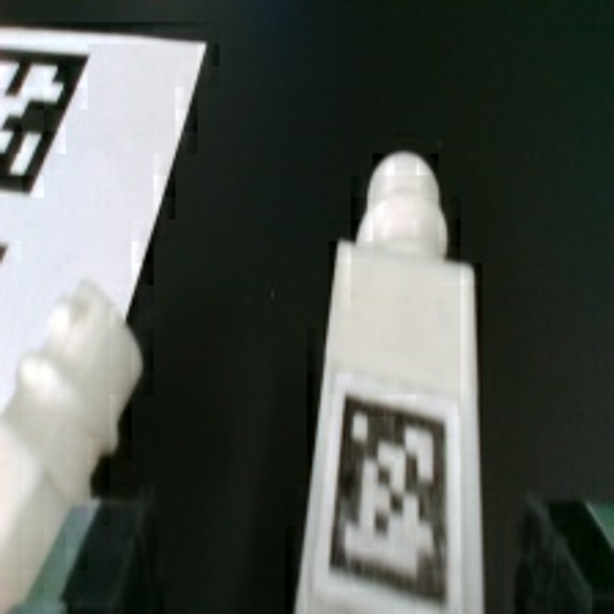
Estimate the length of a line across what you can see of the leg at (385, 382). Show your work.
True span ≈ 3.0 cm
Opposite edges: (324, 382), (475, 382)
Span in pixels = 475 - 324 = 151 px
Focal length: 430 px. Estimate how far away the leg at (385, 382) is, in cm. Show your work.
Distance from the camera = focal length * true span / span in pixels = 430 * 3.0 / 151 = 8.5 cm
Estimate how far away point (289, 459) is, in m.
0.115
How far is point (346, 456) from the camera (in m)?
0.081
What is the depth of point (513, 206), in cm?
14.5
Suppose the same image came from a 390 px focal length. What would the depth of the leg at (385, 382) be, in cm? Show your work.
Distance from the camera = focal length * true span / span in pixels = 390 * 3.0 / 151 = 7.7 cm
